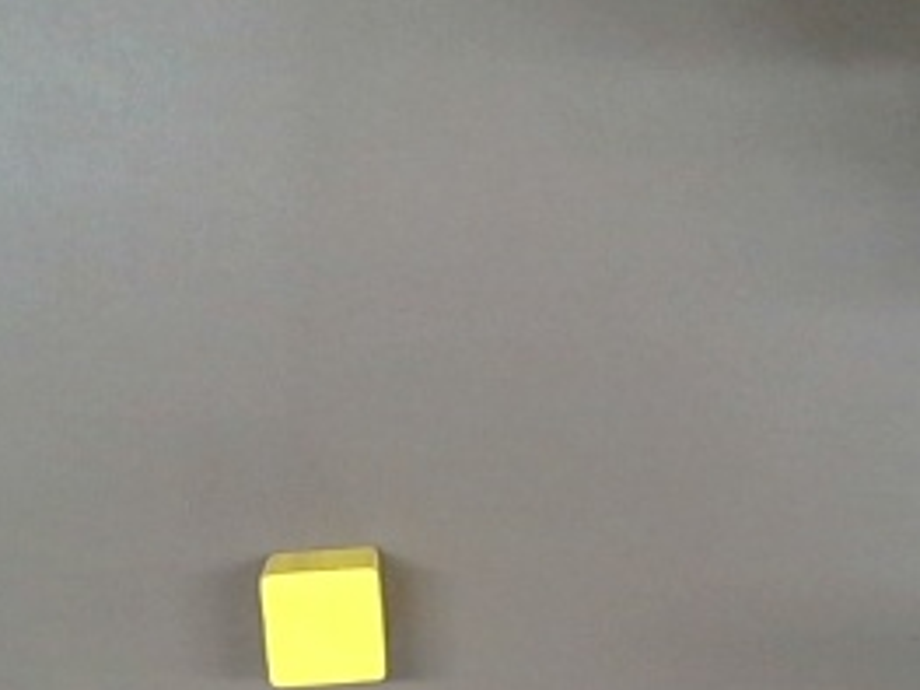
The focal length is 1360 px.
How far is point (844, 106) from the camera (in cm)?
58.0
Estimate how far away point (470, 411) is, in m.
0.605
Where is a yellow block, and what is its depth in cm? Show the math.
Location: (327, 625)
Opposite edges: (260, 618), (390, 618)
Span in the image = 390 - 260 = 130 px
Actual span ≈ 5.4 cm
Depth = focal length × actual span / span in the image = 1360 × 5.4 / 130 = 56.5 cm
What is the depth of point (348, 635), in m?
0.560
